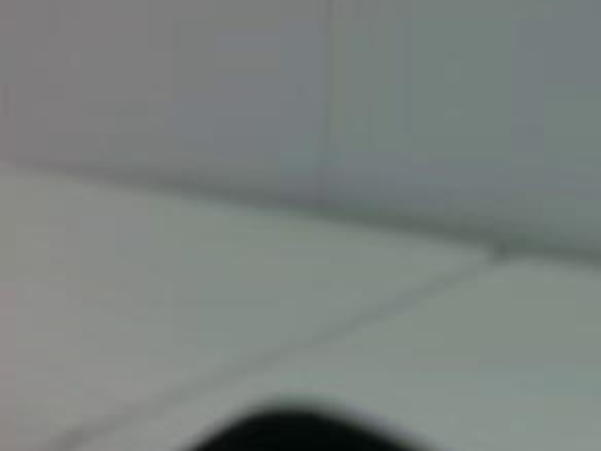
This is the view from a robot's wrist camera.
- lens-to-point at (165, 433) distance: 21 inches
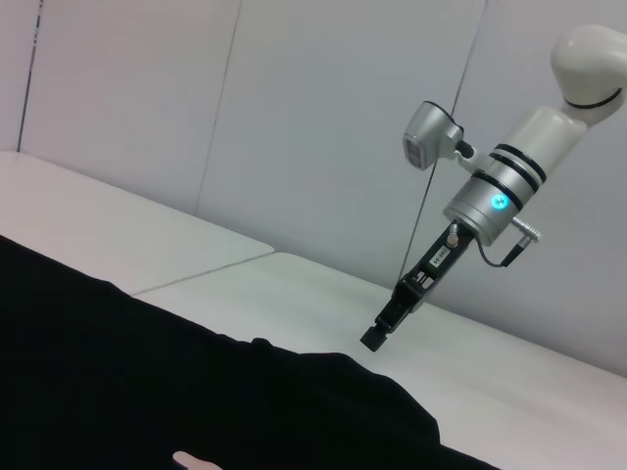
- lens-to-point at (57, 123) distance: 40 inches
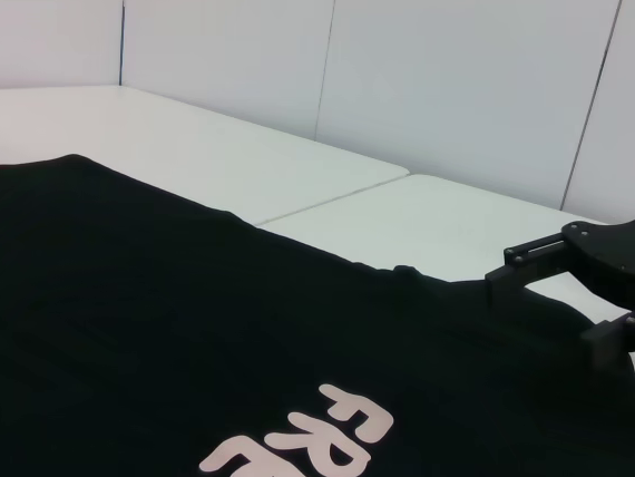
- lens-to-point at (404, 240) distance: 25 inches
